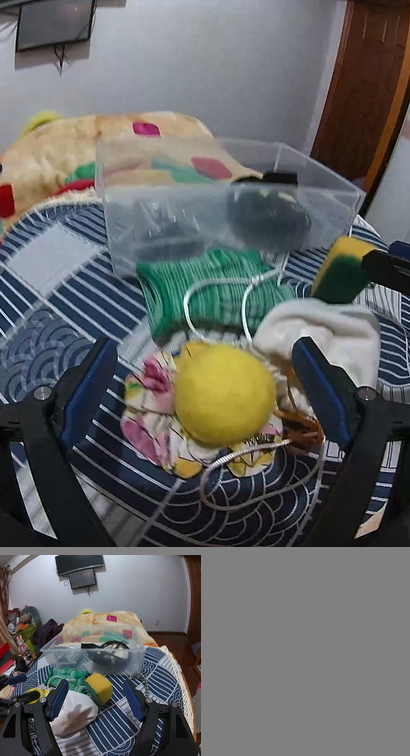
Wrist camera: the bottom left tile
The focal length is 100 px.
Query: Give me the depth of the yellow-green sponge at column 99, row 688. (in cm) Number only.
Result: 12.6
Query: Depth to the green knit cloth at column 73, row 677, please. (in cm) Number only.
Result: 19.8
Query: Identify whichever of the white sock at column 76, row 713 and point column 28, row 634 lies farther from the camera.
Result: point column 28, row 634
